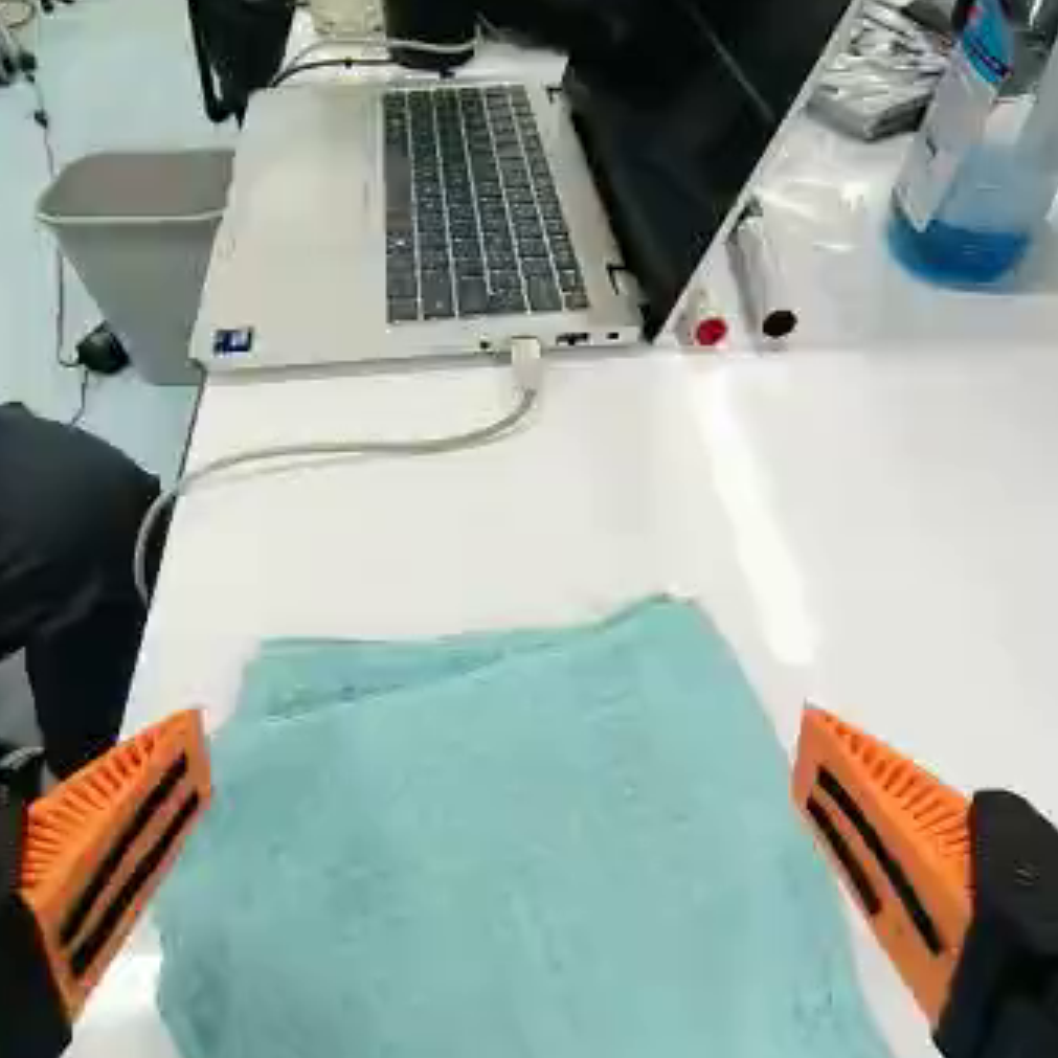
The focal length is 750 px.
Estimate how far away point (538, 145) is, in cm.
48.9
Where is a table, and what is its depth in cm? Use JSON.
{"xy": [962, 516], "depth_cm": 31.0}
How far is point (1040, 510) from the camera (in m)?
0.311
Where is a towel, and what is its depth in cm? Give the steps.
Position in the image: (513, 993)
Edges: (163, 1009), (849, 936)
Size in pixels = √((849 − 163)² + (1009 − 936)²) = 690 px
Real size ≈ 18.3 cm
Depth = focal length × real size ÷ size in pixels = 750 × 18.3 ÷ 690 = 19.9 cm
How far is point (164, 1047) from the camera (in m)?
0.198
